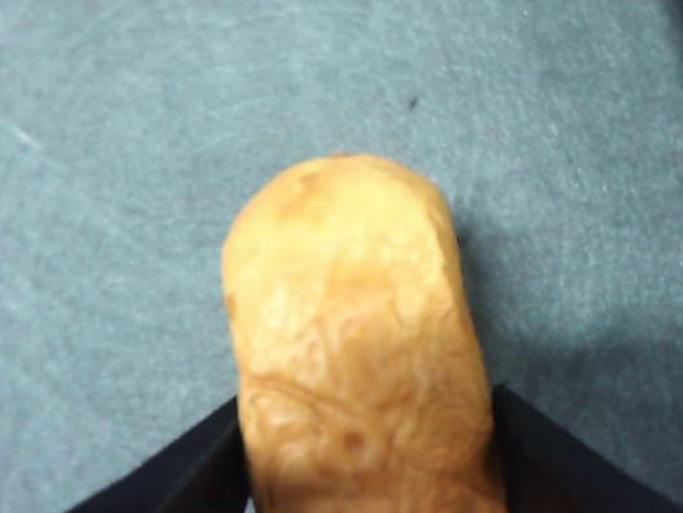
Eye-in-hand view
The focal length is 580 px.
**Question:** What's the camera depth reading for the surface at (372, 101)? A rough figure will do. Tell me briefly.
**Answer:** Approximately 16 cm.

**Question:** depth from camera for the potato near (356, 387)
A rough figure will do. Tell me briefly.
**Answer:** Roughly 10 cm.

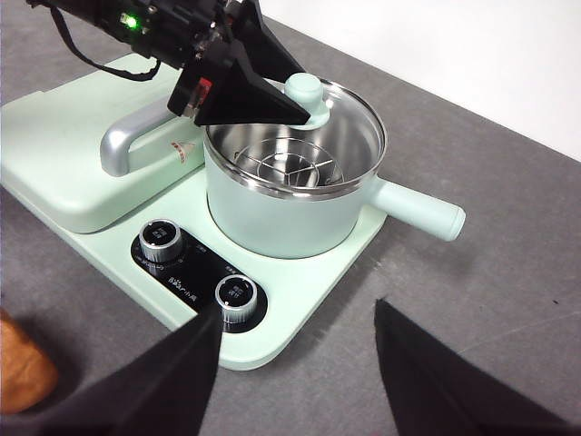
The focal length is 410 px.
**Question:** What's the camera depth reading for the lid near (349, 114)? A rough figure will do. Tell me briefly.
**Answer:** Approximately 38 cm.

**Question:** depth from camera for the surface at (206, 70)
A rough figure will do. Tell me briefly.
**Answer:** Roughly 28 cm.

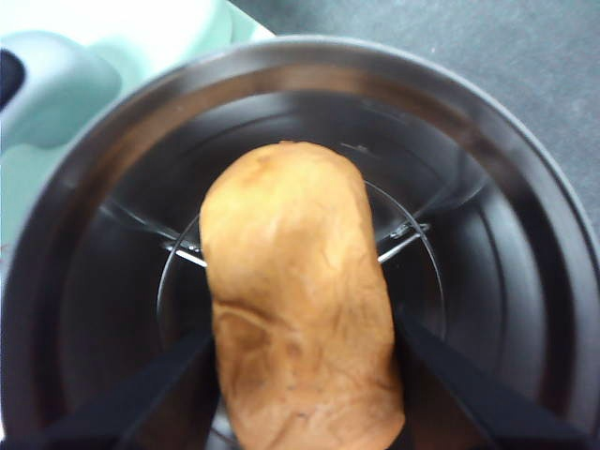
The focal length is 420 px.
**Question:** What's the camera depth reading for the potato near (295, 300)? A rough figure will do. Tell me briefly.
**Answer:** Approximately 10 cm.

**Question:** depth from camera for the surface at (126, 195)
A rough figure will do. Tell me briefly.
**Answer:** Roughly 12 cm.

